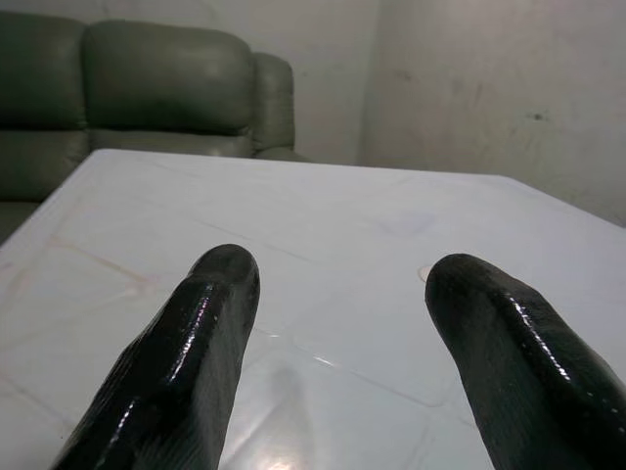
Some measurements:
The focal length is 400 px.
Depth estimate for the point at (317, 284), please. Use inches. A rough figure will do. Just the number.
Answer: 14
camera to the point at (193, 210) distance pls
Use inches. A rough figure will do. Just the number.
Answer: 18
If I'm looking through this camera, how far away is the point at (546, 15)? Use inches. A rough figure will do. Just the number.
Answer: 33
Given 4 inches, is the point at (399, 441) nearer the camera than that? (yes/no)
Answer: No
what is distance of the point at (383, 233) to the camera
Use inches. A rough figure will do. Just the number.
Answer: 18
